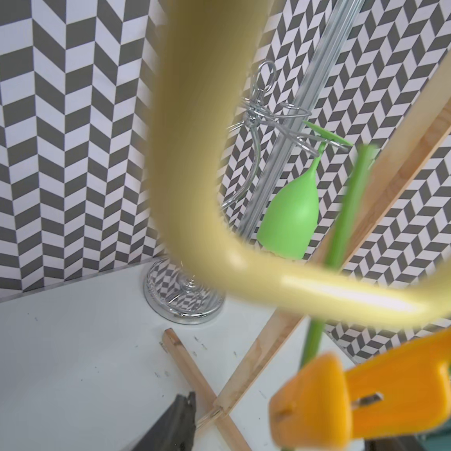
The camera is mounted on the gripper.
the yellow-orange clothespin at <374, 398> lateral offset from jaws ... 1.1 inches to the right
sensor-to-yellow-orange clothespin at <374, 398> distance ... 2.6 inches
the yellow-orange clothespin at <374, 398> offset above or below gripper aim (wrist camera) ... 1.0 inches up
